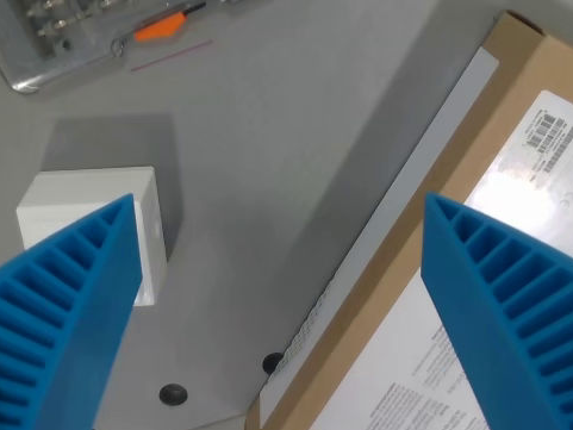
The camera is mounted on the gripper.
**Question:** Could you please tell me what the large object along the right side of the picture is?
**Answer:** A brown cardboard box with white labels

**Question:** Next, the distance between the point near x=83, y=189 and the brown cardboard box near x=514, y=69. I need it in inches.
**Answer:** 8.5 inches

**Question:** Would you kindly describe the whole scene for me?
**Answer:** A grey surface is seen from above, with blue ribbed gripper fingers reaching in from the left and right edges. A white box-shaped object sits on the left, a cardboard box with white labels lies diagonally on the right, and part of a clear plastic case with an orange piece is at the top left. Two dark round spots are visible near the bottom of the surface.

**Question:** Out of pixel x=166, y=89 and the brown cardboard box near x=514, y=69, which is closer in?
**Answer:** the brown cardboard box near x=514, y=69

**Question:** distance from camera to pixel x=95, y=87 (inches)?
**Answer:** 14.7 inches

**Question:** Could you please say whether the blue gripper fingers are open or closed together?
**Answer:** Open, spread wide apart

